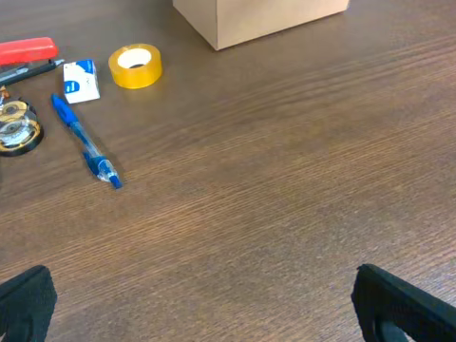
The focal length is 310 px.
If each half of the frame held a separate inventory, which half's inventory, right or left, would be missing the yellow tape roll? right
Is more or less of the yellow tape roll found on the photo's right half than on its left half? less
